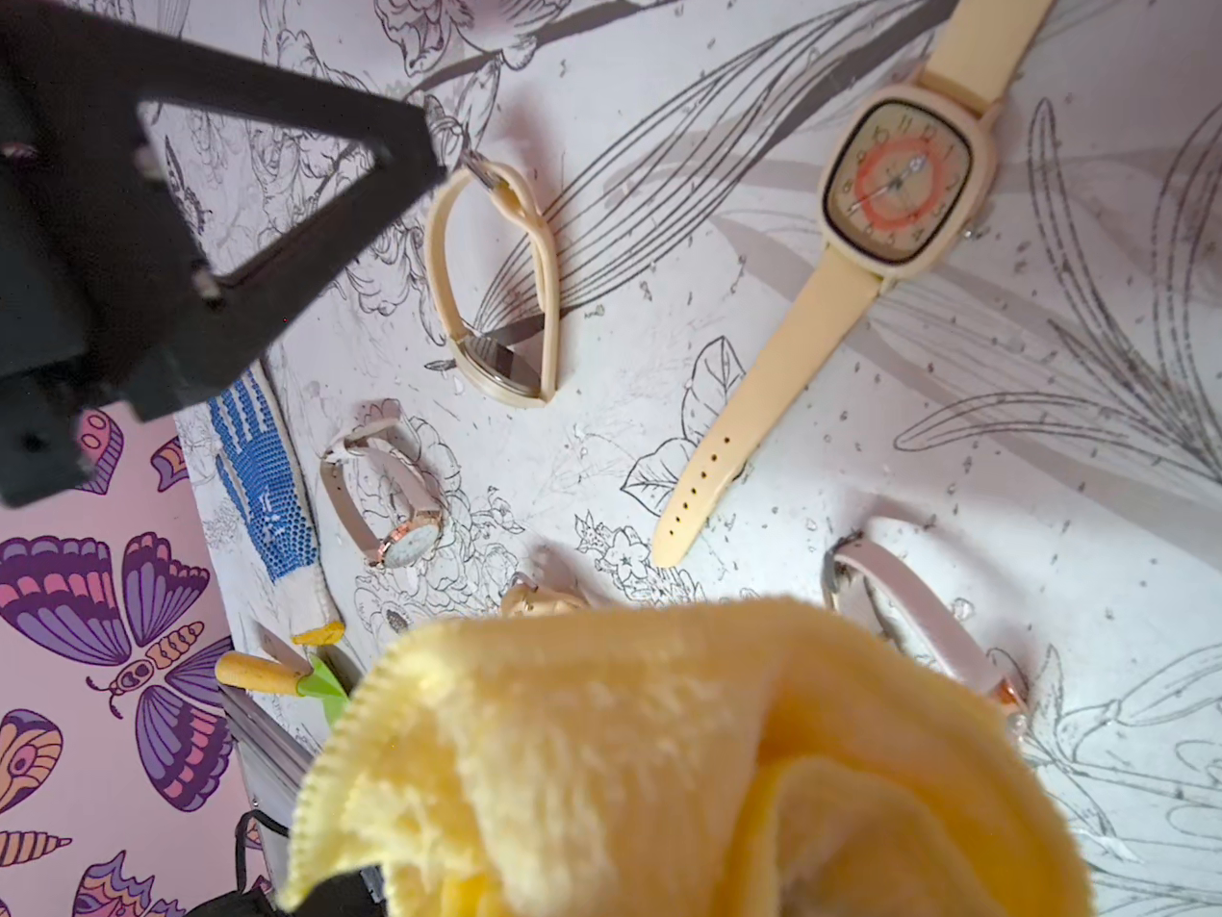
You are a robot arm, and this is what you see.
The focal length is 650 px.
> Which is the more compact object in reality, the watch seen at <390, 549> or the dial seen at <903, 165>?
The dial
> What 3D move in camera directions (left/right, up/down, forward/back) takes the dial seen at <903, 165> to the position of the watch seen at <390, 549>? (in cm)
16.8 centimeters to the left; 8.8 centimeters down; 15.8 centimeters forward
